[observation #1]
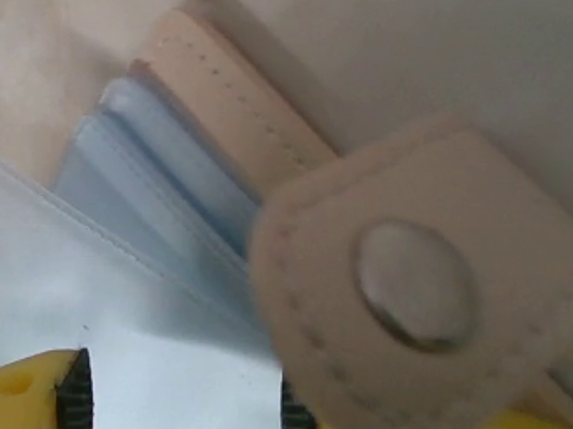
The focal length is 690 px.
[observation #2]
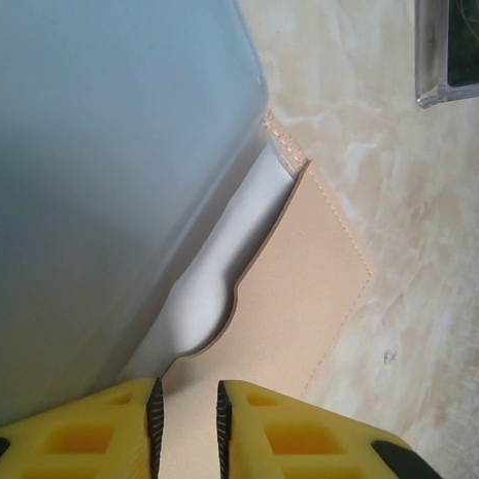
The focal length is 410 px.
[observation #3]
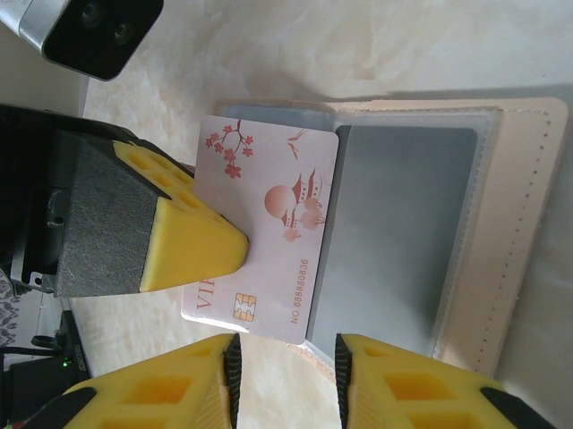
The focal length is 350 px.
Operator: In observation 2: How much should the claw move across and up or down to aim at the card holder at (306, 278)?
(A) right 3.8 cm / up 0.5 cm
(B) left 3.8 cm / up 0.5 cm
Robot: (A) right 3.8 cm / up 0.5 cm
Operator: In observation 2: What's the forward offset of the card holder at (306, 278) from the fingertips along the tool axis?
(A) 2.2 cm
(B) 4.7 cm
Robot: (B) 4.7 cm
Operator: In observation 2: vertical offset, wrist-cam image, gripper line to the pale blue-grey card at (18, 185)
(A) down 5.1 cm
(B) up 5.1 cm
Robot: (B) up 5.1 cm
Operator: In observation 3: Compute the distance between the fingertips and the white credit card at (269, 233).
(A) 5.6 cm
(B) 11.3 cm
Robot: (A) 5.6 cm
